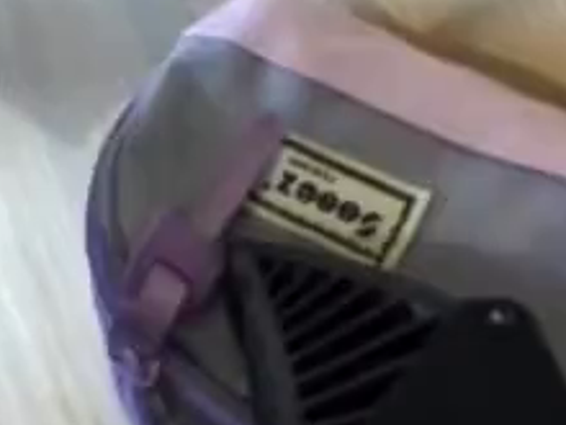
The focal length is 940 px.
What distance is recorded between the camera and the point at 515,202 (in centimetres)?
22.4

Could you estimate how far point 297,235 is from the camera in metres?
0.223

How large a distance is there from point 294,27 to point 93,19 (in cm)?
9.1

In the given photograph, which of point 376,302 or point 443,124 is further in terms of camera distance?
point 443,124

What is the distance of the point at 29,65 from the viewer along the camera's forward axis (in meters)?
0.313

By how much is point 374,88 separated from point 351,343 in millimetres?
89

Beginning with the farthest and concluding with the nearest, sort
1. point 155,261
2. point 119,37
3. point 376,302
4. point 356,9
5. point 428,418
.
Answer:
point 119,37, point 356,9, point 155,261, point 376,302, point 428,418

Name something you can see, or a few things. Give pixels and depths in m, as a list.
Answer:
- small label (348,204): 0.224 m

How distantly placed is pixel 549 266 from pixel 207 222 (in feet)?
0.244

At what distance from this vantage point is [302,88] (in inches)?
8.97

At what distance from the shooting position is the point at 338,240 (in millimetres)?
223

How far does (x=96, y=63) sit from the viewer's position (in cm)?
30.0

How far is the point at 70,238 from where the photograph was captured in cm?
32.5

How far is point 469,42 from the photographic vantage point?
0.246 metres

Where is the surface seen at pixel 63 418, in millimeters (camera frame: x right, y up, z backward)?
(-83, -79, -351)

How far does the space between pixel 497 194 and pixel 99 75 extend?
0.137 m

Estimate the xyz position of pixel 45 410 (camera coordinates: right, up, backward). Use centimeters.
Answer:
(-9.1, -7.7, -35.5)
